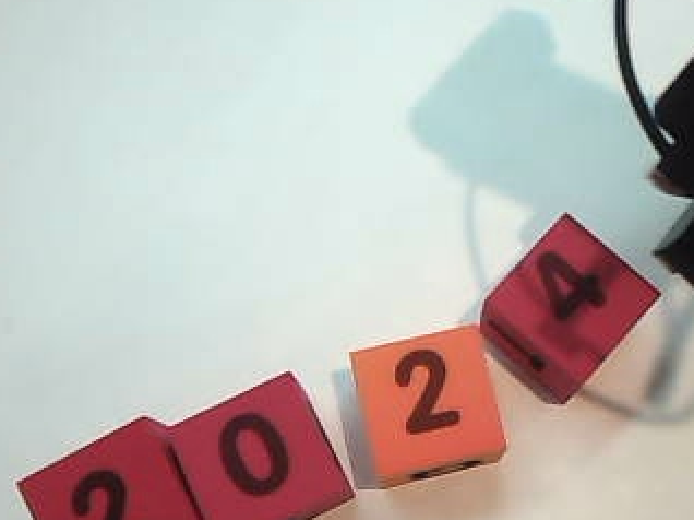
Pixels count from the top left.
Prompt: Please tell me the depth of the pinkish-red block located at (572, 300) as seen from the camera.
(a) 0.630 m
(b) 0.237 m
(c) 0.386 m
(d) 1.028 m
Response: c

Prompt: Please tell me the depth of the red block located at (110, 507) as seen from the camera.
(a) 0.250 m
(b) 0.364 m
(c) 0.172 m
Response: b

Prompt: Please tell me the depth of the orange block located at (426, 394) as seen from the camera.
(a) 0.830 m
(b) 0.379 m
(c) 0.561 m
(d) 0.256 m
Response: b

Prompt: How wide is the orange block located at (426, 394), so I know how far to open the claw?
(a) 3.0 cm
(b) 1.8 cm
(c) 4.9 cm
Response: c

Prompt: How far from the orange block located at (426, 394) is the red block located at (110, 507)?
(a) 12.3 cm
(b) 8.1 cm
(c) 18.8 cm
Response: a

